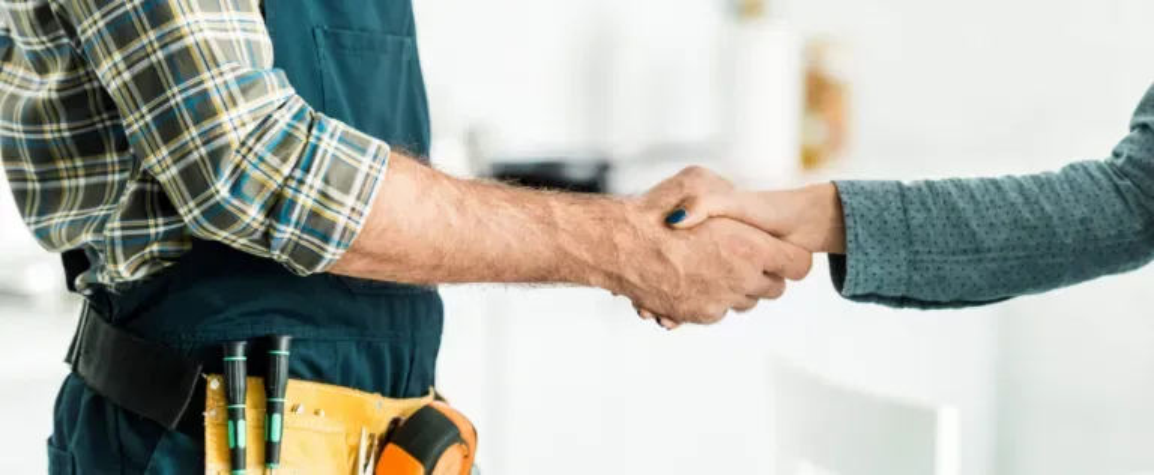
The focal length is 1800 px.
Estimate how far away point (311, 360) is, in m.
1.420
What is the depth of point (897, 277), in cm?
169.4
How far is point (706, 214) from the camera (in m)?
1.689
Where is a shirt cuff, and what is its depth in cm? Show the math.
Pixel: (328, 197)
Edges: (295, 272), (359, 131)
Apparent size = √((359 - 295)² + (272 - 131)²) = 155 px
True size ≈ 11.4 cm
Depth = focal length · true size / apparent size = 1800 · 11.4 / 155 = 132.4 cm
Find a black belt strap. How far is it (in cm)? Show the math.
Pixel: (132, 370)
Edges: (74, 335), (188, 403)
Apparent size = √((188 - 74)² + (403 - 335)²) = 133 px
True size ≈ 10.3 cm
Depth = focal length · true size / apparent size = 1800 · 10.3 / 133 = 139.4 cm
